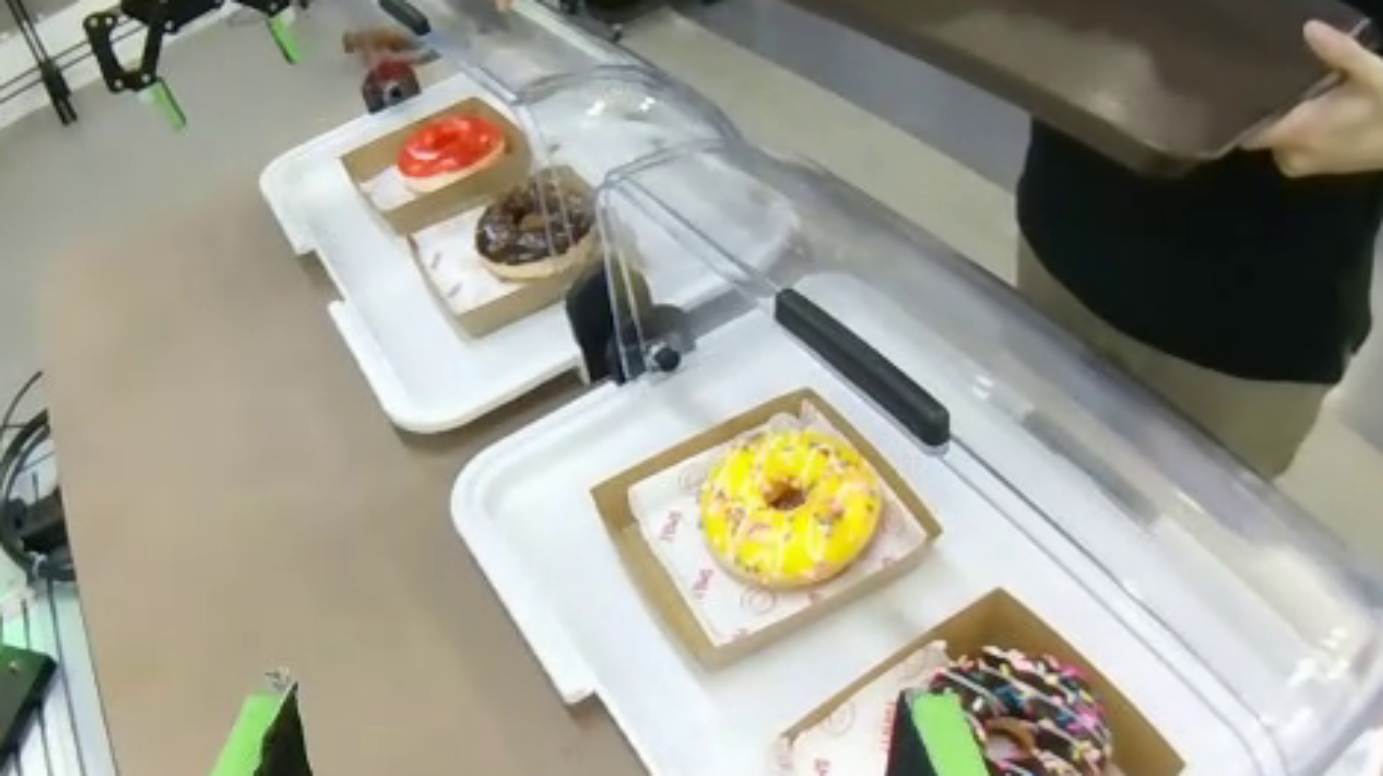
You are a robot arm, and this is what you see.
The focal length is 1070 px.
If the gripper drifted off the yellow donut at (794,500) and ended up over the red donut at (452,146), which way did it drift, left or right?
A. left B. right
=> A
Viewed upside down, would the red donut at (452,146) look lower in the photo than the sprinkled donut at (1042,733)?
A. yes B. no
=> A
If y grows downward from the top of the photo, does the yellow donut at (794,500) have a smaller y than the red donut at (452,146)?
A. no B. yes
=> A
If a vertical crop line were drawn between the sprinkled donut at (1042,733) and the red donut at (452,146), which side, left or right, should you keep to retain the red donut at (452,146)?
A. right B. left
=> B
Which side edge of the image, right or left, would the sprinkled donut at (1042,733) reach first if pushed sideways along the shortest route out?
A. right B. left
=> A
